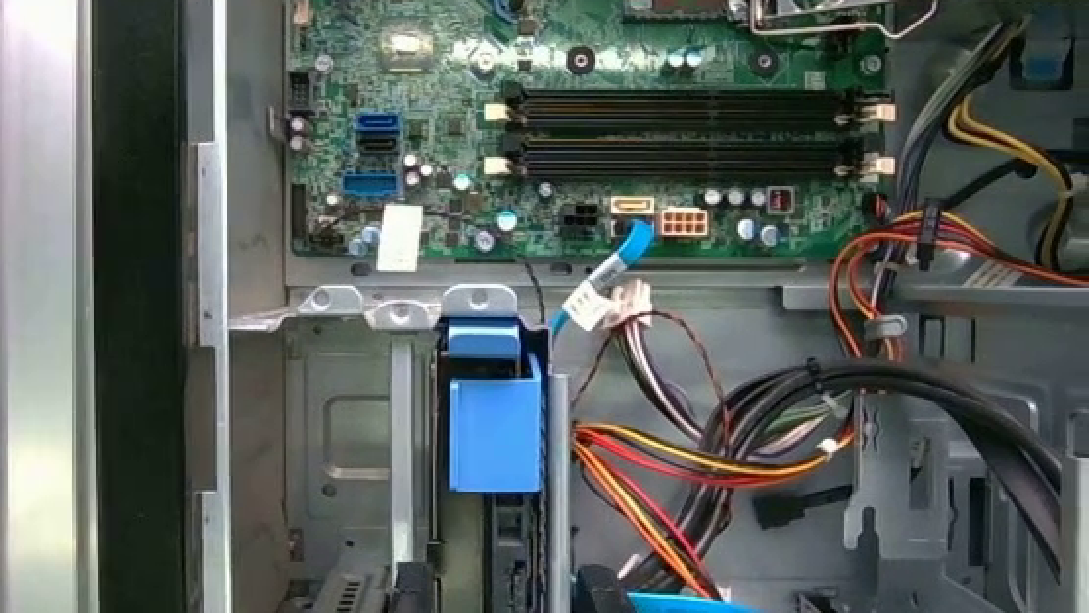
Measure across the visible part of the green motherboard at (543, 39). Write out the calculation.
True span ≈ 24.1 cm
Opposite edges: (290, 39), (882, 39)
Span in pixels = 882 − 290 = 592 px
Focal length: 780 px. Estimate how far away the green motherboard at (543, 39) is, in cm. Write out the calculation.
Depth = focal length × true span / span in pixels = 780 × 24.1 / 592 = 31.8 cm
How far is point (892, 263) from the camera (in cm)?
29.9
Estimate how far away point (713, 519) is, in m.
0.27
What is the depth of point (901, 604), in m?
0.30
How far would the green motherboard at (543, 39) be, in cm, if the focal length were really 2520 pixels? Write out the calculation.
Depth = focal length × true span / span in pixels = 2520 × 24.1 / 592 = 102.6 cm
